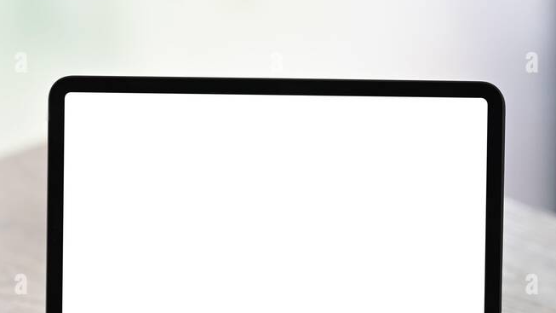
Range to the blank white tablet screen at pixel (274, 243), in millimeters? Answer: Around 1139 millimeters.
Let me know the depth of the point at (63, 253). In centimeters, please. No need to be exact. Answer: 114 centimeters or so.
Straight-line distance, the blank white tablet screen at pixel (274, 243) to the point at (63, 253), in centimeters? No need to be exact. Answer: Roughly 12 centimeters in a straight line.
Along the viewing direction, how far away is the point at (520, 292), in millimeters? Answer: The point at (520, 292) sits about 1335 millimeters away.
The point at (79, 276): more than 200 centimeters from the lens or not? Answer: No.
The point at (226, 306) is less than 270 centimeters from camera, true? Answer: Yes.
